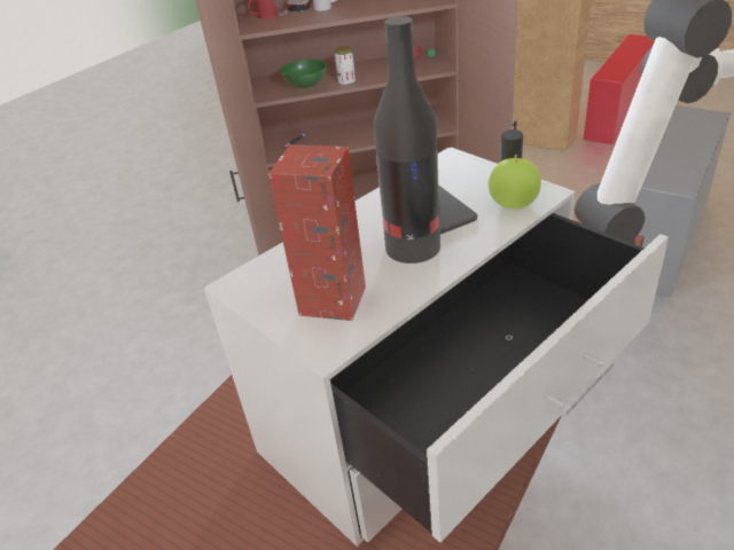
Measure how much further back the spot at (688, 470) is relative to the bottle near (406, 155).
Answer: Approx. 114.8 cm
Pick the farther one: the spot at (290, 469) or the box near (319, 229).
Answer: The spot at (290, 469)
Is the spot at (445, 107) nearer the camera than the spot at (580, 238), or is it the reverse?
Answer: The spot at (580, 238)
